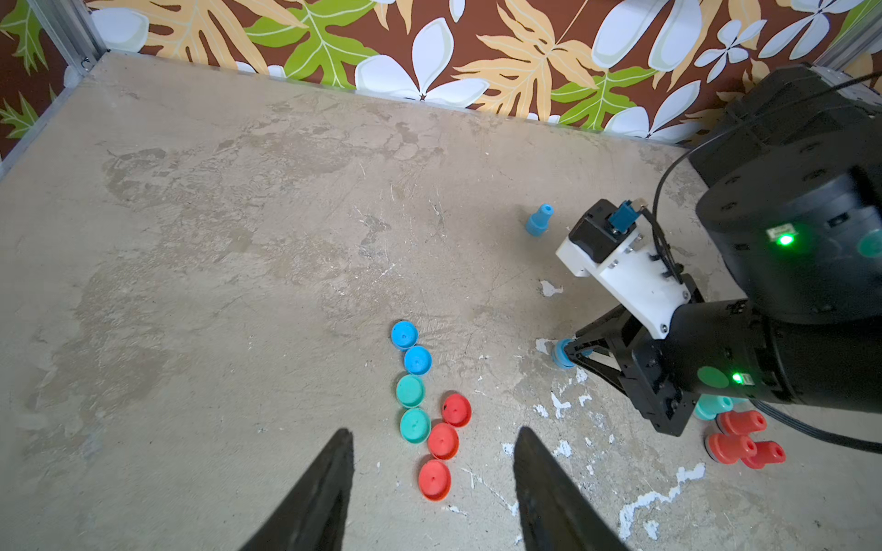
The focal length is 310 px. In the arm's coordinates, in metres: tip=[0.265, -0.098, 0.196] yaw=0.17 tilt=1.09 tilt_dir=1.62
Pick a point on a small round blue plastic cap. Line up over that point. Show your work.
Small round blue plastic cap: at (405, 334)
Spot straight below the gripper: (381, 477)
Gap right in the image: about 0.011 m
Gap up in the image: about 0.112 m
Image right, in the arm's axes = (cos(yaw), sin(yaw)) = (cos(0.17), sin(0.17)) = (0.986, 0.169)
Image up, in the arm's axes = (-sin(yaw), cos(yaw)) = (-0.169, 0.986)
Move = gap right * image right + gap up * image up = 0.011 * (0.986, 0.169) + 0.112 * (-0.169, 0.986) = (-0.008, 0.112) m
New position = tip + move = (0.265, -0.098) + (-0.008, 0.112) = (0.257, 0.014) m
Distance to move = sqrt((-0.008)^2 + 0.112^2) = 0.112 m
Already lined up (within 0.02 m)? 0.112 >= 0.02, so no
